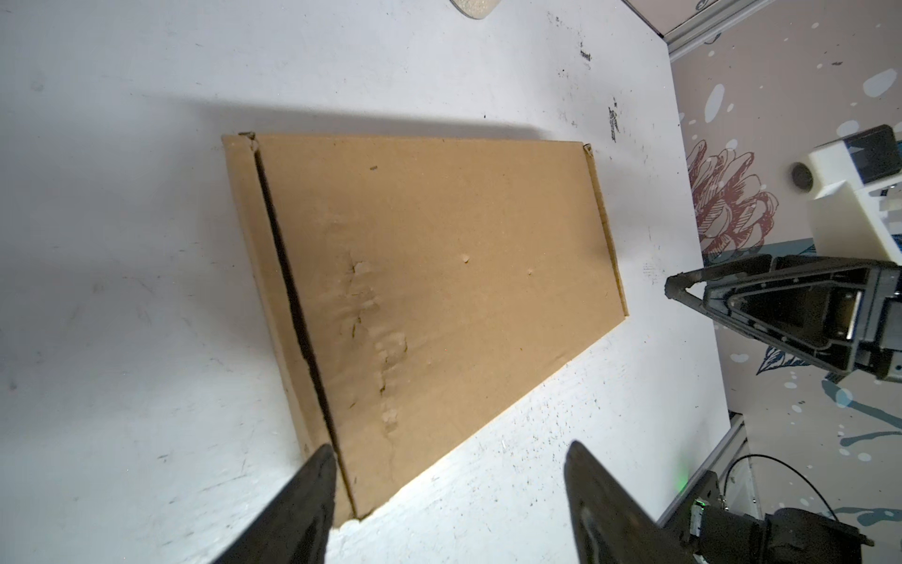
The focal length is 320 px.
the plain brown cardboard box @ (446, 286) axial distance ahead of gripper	97 mm
